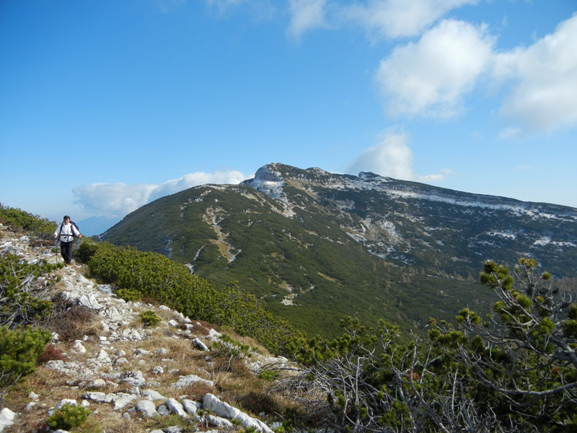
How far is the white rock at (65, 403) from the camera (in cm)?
461.7
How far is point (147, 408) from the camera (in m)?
4.977
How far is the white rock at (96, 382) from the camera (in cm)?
563.5
